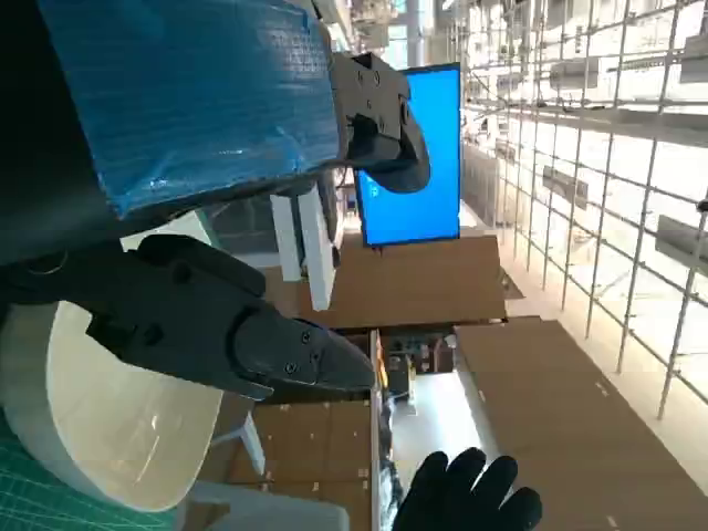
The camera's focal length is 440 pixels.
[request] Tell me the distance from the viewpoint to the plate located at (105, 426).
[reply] 0.32 meters
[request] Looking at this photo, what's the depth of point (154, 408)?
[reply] 0.38 meters
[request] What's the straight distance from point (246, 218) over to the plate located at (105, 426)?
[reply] 1.14 meters
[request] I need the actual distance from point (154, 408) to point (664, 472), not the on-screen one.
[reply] 2.68 meters
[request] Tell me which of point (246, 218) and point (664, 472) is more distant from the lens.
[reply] point (664, 472)
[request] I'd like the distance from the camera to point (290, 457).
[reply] 2.25 meters
